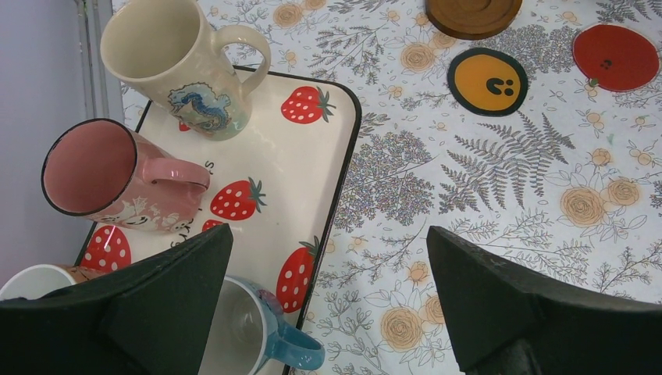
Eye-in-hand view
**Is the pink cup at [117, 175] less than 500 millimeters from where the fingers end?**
Yes

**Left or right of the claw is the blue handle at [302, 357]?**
I'm going with left.

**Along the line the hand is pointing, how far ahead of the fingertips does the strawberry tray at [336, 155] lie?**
Approx. 0.189 meters.

